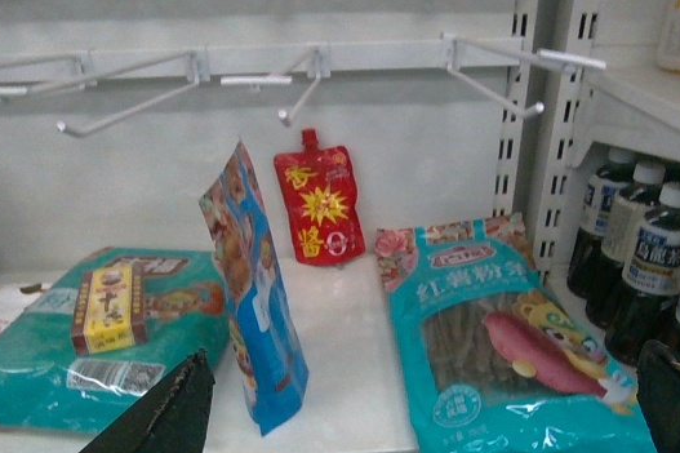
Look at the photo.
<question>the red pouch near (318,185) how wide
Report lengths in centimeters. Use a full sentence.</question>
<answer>The true width of the red pouch near (318,185) is 9.5 centimeters.</answer>
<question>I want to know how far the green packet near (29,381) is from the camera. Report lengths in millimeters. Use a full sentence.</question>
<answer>Relative to the camera, the green packet near (29,381) sits at a depth of 433 millimeters.</answer>
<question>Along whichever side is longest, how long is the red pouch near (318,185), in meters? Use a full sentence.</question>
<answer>The span of the red pouch near (318,185) along its longest direction is 0.178 meters.</answer>
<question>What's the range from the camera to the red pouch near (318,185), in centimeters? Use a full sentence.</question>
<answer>The red pouch near (318,185) lies at roughly 66.1 centimeters from the camera.</answer>
